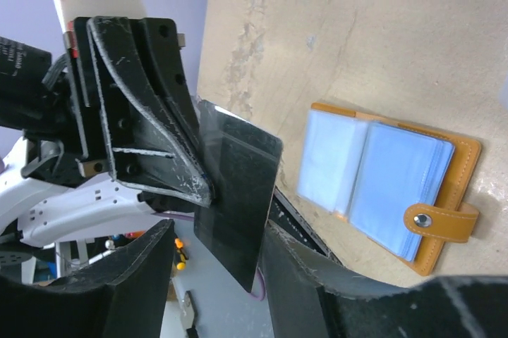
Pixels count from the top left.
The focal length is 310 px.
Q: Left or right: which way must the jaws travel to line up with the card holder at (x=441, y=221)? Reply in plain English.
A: Right, as far as I can tell.
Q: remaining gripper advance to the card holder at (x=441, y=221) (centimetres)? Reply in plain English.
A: Still 2.5 cm.
